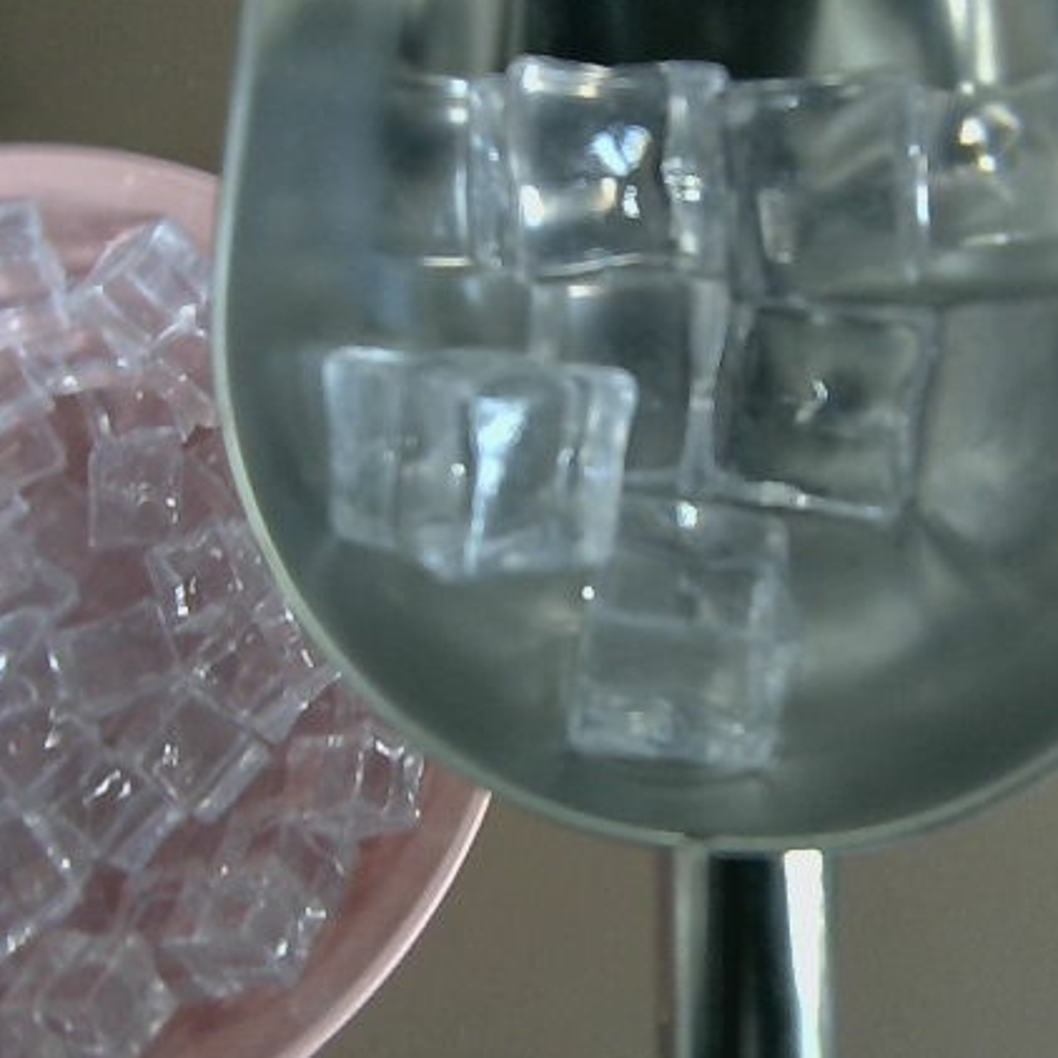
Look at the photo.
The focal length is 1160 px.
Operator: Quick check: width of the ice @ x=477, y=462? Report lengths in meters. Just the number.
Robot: 0.031
